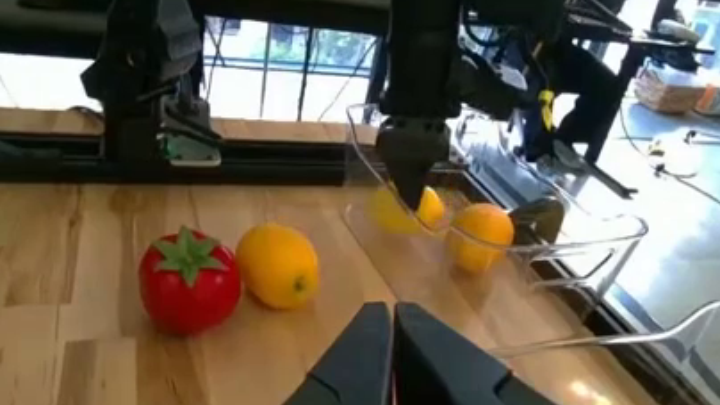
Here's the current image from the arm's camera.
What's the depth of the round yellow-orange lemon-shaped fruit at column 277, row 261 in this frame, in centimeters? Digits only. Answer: 42.5
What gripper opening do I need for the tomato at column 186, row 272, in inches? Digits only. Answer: 2.6
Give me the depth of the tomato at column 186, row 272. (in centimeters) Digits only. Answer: 37.7
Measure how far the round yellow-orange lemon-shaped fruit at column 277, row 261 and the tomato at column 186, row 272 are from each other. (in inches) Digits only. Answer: 2.8
